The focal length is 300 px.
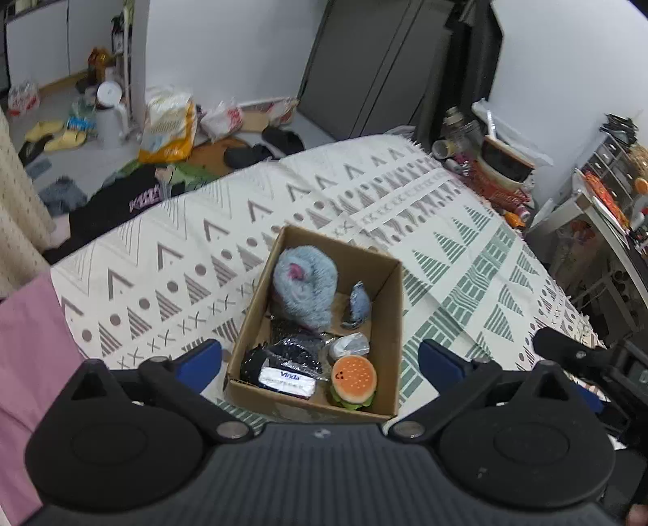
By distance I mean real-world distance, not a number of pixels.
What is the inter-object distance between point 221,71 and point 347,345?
4.417ft

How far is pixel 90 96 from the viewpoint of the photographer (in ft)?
3.484

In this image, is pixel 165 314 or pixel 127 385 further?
pixel 165 314

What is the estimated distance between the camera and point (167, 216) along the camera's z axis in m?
0.416

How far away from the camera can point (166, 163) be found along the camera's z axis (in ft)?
3.517

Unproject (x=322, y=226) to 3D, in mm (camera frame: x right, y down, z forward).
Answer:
(3, -71, 489)

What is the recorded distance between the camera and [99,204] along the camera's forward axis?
78.7 cm

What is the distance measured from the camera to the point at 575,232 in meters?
0.775

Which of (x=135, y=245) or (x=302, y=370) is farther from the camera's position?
(x=135, y=245)

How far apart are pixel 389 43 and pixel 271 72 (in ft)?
2.025

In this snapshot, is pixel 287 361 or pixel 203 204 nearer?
pixel 287 361

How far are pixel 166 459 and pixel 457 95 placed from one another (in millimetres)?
960

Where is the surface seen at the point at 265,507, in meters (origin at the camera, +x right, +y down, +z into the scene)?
(-0.009, 0.040, 0.038)

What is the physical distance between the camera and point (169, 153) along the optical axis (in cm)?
105.6

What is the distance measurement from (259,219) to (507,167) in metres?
0.624

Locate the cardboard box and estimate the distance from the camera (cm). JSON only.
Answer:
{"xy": [395, 320], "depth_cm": 32.3}

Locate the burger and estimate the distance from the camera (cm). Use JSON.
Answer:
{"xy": [353, 380], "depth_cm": 30.5}

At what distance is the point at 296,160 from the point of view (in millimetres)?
577

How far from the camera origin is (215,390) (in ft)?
1.001
